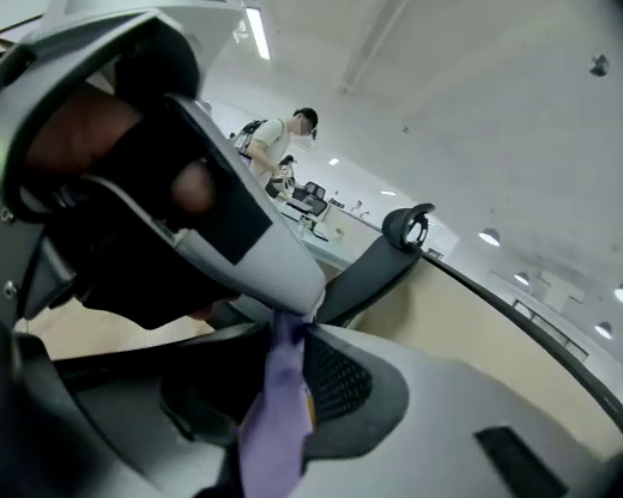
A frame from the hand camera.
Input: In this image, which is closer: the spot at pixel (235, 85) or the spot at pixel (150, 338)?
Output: the spot at pixel (150, 338)
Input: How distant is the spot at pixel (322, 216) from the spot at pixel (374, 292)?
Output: 2119 mm
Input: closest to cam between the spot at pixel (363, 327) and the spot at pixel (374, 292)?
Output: the spot at pixel (374, 292)
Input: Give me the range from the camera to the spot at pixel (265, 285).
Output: 69 mm
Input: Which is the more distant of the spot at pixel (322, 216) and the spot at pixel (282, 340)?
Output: the spot at pixel (322, 216)
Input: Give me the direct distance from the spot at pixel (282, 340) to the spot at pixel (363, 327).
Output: 864 mm
